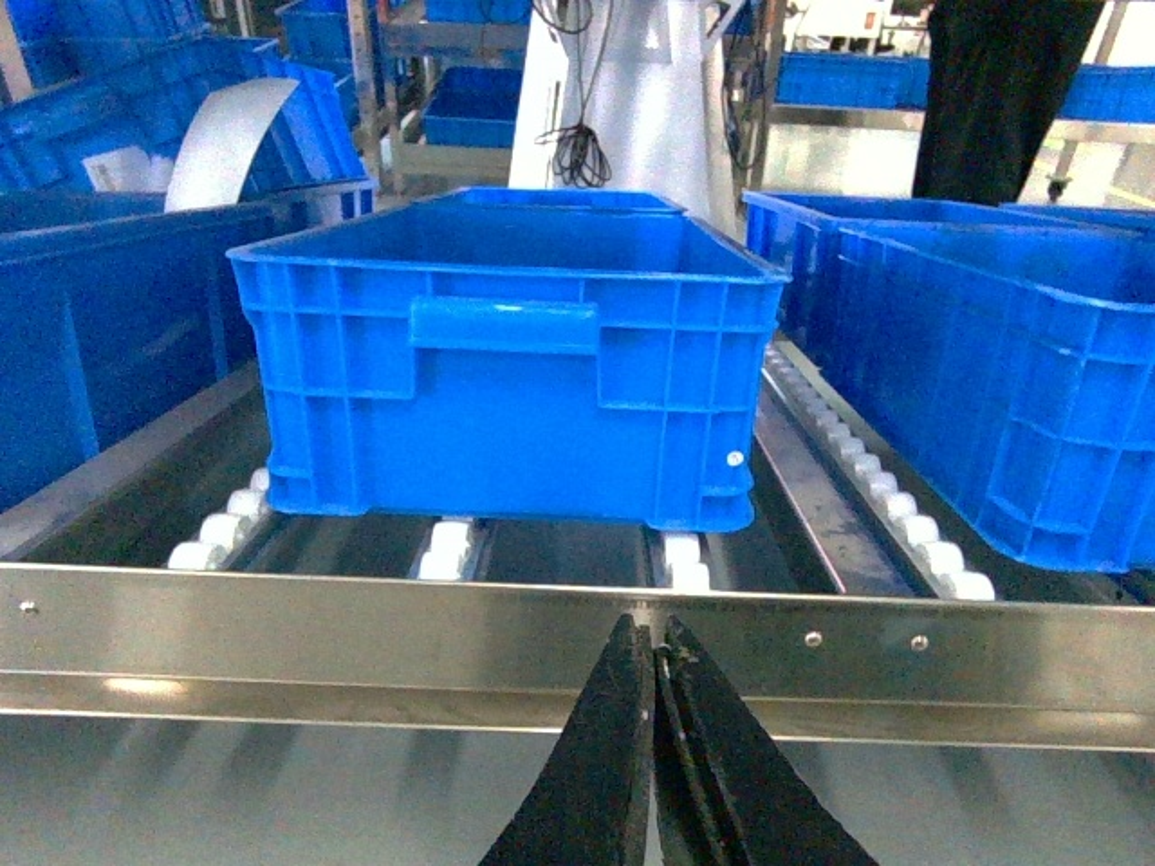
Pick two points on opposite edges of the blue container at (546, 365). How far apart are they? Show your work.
True size: about 29.2 cm
Opposite edges: (258, 353), (759, 374)
Apparent size = sqrt((759 - 258)^2 + (374 - 353)^2) = 501 px
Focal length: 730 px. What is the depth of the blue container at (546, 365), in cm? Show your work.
Distance from the camera = focal length * true size / apparent size = 730 * 29.2 / 501 = 42.5 cm
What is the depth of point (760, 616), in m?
0.375
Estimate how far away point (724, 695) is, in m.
0.086
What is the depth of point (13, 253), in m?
0.425
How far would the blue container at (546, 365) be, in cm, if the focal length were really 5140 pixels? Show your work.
Distance from the camera = focal length * true size / apparent size = 5140 * 29.2 / 501 = 299.6 cm
